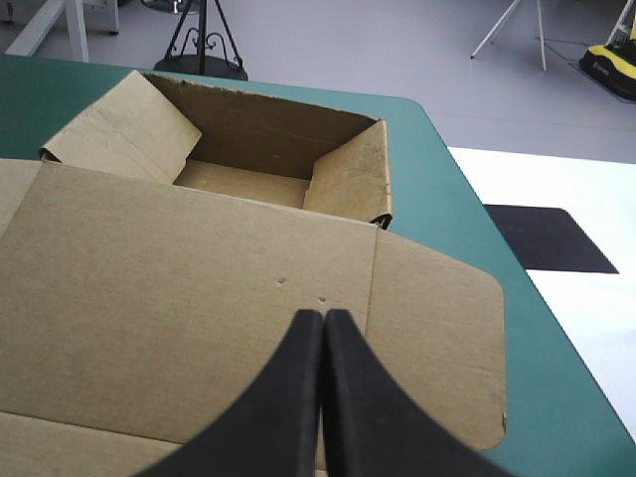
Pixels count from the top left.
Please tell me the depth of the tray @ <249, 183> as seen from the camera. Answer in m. I'd say 0.58 meters.
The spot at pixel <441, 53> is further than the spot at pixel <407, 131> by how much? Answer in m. The spot at pixel <441, 53> sits 2.90 meters further back.
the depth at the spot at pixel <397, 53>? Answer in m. Around 3.52 meters.
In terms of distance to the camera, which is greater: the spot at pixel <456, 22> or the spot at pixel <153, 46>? The spot at pixel <456, 22>, by depth.
